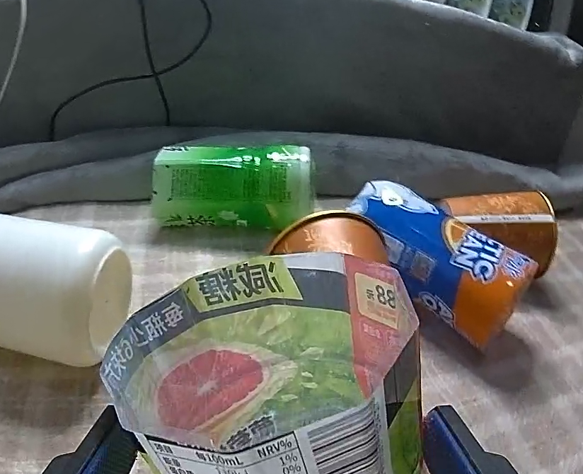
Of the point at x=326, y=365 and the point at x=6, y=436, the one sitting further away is the point at x=6, y=436.
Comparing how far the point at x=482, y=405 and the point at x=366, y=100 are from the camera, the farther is the point at x=366, y=100.
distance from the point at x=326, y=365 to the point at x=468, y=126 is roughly 42.9 centimetres
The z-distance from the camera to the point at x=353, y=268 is 9.9 centimetres.
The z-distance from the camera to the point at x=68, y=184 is 32.7 centimetres.
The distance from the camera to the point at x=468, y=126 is 43.5 centimetres.
